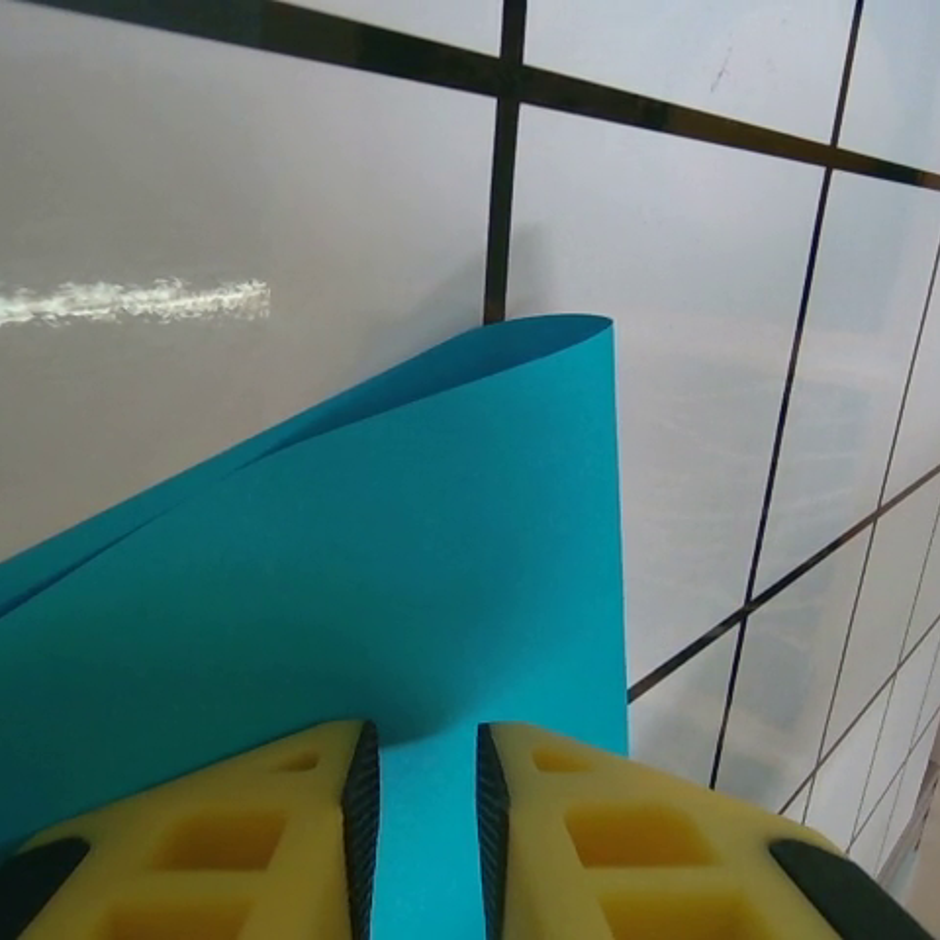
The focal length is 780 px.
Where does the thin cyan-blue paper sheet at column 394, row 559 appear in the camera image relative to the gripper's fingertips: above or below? Above.
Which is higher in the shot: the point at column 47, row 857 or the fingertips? The fingertips.
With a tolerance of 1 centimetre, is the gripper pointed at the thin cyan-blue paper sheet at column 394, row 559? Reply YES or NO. NO.
